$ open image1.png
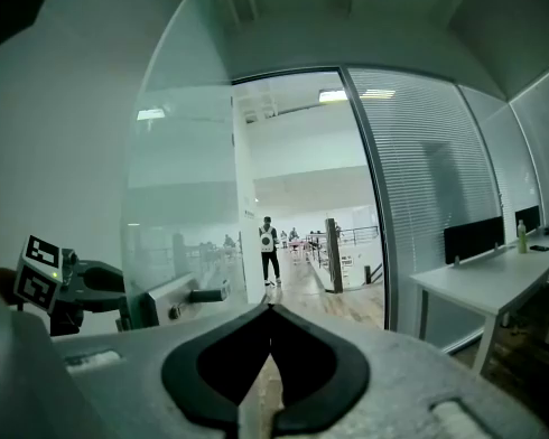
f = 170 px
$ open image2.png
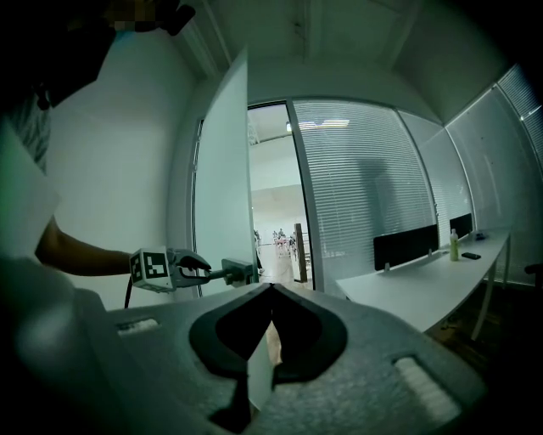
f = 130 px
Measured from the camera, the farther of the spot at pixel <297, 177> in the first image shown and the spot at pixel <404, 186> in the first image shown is the spot at pixel <297, 177> in the first image shown.
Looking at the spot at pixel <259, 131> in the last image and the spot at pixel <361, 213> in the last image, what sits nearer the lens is the spot at pixel <361, 213> in the last image.
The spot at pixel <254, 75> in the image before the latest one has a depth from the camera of 103 cm.
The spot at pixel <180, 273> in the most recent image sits 26 cm from the camera.
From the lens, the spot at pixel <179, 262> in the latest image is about 27 cm away.
